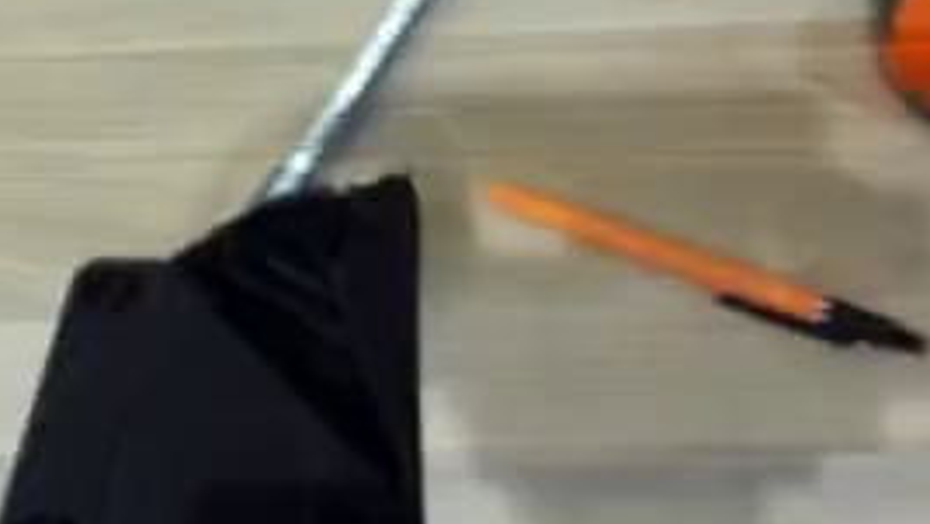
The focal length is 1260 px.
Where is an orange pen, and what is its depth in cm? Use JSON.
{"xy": [747, 289], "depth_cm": 40.5}
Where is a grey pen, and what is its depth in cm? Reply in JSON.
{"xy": [338, 119], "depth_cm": 42.8}
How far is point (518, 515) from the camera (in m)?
0.418
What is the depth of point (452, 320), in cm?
42.3
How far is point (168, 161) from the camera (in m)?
0.436
